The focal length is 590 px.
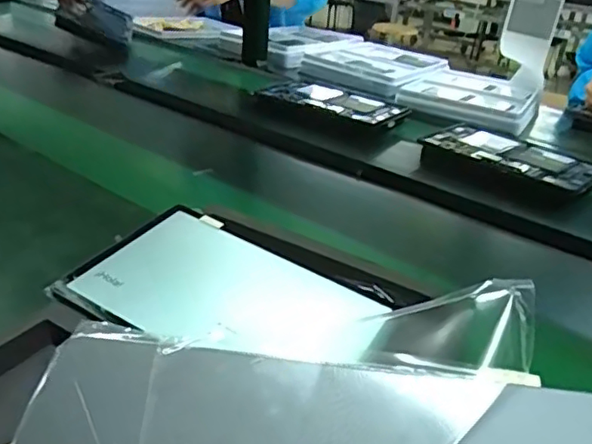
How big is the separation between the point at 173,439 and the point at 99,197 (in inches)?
20.27

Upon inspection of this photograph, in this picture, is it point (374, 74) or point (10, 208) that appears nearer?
point (10, 208)

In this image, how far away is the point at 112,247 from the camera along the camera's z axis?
0.535 meters

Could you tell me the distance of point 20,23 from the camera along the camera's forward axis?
5.951ft

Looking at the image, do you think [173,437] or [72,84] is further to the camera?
[72,84]

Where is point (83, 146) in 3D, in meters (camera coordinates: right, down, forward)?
(-0.343, -0.121, 0.958)

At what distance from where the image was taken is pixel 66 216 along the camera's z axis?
0.687m

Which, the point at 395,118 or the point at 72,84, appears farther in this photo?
the point at 72,84

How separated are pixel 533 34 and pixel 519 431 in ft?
3.567

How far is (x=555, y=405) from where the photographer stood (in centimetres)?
23.6

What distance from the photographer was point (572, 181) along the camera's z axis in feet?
2.926

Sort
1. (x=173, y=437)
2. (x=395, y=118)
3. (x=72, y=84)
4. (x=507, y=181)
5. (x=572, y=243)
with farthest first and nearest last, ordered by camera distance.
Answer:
1. (x=72, y=84)
2. (x=395, y=118)
3. (x=507, y=181)
4. (x=572, y=243)
5. (x=173, y=437)

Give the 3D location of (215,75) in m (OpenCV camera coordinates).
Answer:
(-0.192, -0.350, 1.414)

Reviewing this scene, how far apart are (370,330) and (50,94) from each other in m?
1.027

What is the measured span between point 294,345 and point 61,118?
2.237 ft

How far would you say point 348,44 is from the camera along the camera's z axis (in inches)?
62.61

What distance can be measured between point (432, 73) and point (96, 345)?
129.6cm

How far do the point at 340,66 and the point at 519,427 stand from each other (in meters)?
1.301

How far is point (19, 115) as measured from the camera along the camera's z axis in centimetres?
103.4

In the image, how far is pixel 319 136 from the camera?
113.1 cm

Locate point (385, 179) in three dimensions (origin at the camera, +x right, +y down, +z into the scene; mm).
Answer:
(134, -64, 888)

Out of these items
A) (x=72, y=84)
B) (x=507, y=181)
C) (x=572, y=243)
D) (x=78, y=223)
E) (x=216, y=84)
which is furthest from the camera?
(x=216, y=84)

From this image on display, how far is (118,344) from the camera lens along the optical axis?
29.5 cm
